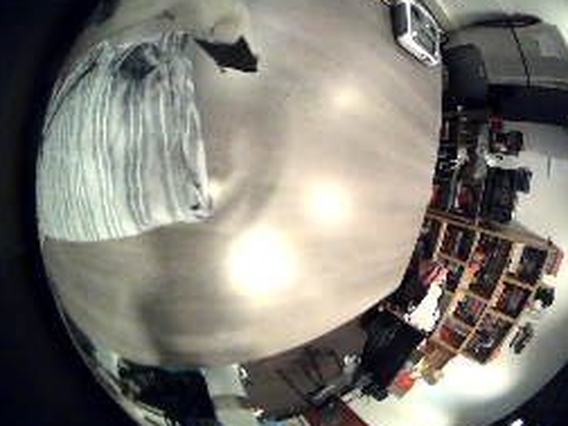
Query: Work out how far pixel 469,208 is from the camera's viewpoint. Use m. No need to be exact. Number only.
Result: 1.10
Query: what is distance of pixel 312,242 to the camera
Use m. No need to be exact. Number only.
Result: 0.28
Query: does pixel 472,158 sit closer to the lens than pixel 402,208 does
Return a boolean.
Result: False
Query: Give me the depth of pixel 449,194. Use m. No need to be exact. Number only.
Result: 1.17
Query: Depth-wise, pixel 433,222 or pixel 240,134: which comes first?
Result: pixel 240,134
